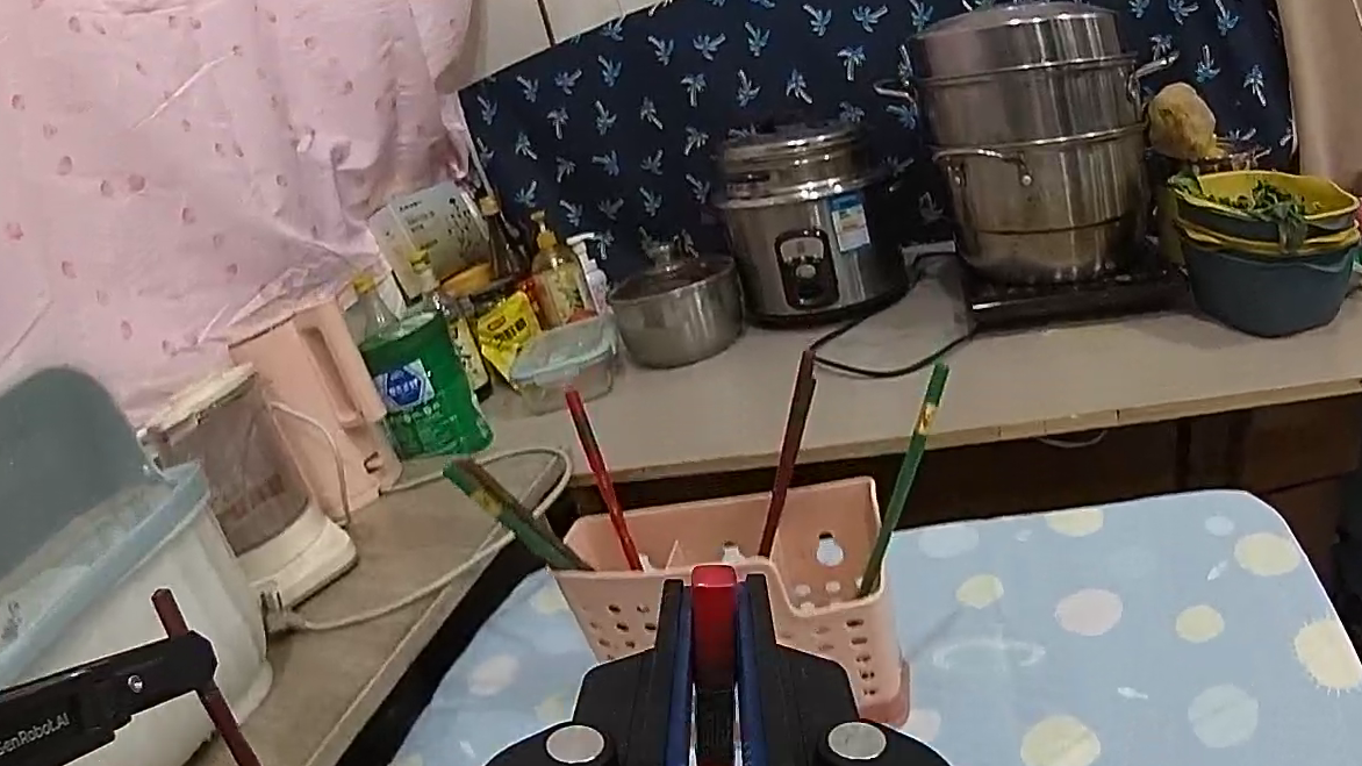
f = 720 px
- Which edge of the photo, right or left, is the blue dotted cloth located at (1167, 653) nearer to?
A: right B: left
- A
- Would the horizontal pixel coordinate of the centre be smaller than that of the blue dotted cloth located at (1167, 653)?
A: no B: yes
- B
